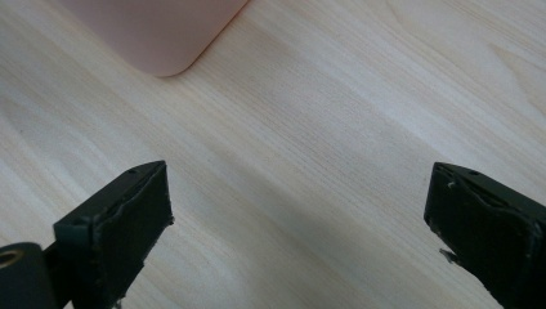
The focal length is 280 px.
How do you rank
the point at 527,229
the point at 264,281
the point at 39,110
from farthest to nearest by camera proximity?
the point at 39,110 > the point at 264,281 > the point at 527,229

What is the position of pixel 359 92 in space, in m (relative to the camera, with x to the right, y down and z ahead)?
(0.048, -0.034, 0.152)

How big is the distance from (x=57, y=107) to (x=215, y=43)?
0.315ft

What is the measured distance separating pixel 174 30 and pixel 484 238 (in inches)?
6.60

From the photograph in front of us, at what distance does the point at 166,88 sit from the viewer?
156mm

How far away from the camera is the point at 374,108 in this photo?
0.150m

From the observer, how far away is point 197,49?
6.09 inches

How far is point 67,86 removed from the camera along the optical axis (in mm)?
158

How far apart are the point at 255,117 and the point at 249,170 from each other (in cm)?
2.9

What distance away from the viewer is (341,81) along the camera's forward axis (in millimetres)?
154

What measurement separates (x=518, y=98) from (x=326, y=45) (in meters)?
0.106

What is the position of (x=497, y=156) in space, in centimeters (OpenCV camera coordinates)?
(11.6, 0.1, 14.4)

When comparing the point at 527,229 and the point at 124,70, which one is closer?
the point at 527,229

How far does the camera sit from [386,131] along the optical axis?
5.82 inches

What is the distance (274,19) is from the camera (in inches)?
6.37

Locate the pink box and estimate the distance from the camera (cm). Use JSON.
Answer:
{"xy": [160, 32], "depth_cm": 15.9}

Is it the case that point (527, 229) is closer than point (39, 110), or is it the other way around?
point (527, 229)

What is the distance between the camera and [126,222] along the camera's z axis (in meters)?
0.067
